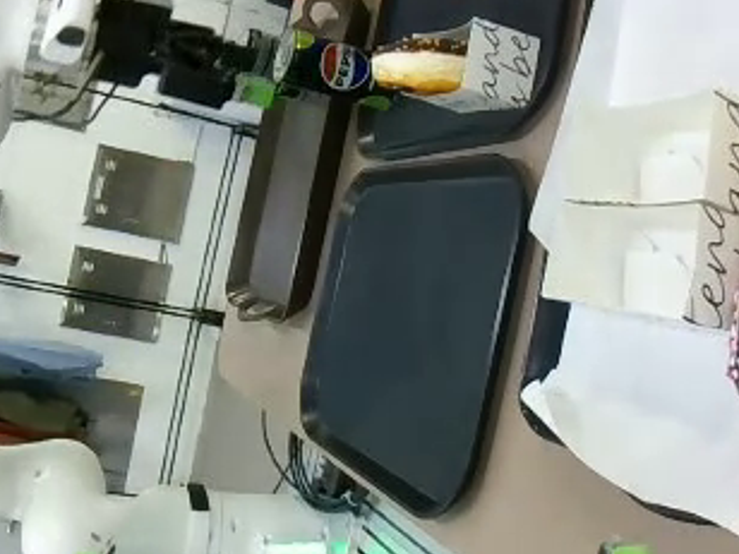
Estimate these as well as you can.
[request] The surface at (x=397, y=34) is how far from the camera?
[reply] approx. 32.7 in
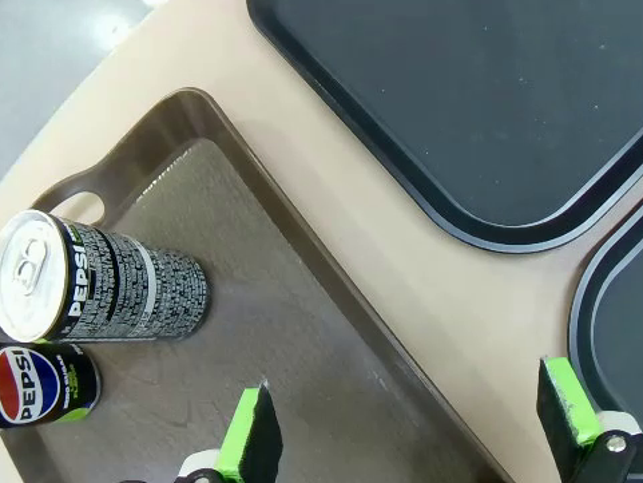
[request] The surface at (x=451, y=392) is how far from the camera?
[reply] approx. 9.0 in
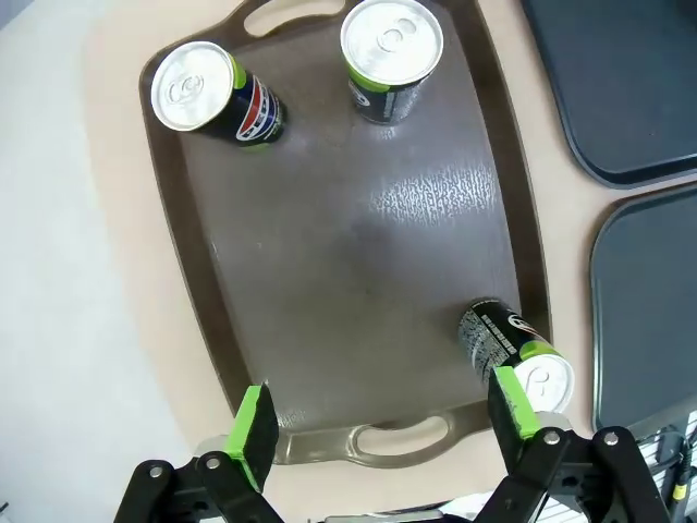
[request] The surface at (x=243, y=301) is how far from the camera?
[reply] approx. 13.3 in
